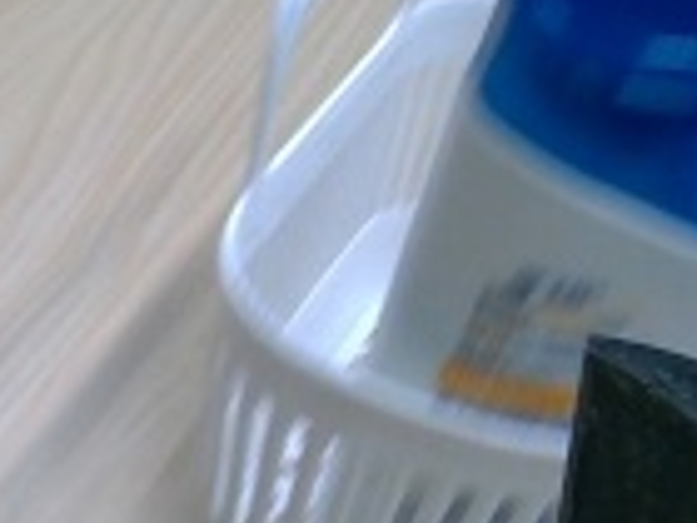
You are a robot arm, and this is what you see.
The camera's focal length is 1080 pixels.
1. Tell me how far into the scene point x=555, y=87 sits, measured from the camera. Answer in cm. Number only.
16.8
2. Of the bottle at x=614, y=186 and point x=241, y=376, which has the smaller depth?
bottle at x=614, y=186
3. Which one's nearer, the basket at x=360, y=505 or point x=112, y=196?
basket at x=360, y=505
4. How far from the camera would you say point x=420, y=72 is? Answer in cm. Number only.
30.9
5. Next: point x=107, y=301 or point x=500, y=47, which is closer to the camera?
point x=500, y=47
6. i need the depth for point x=619, y=196
Answer in cm. Number only.
17.3
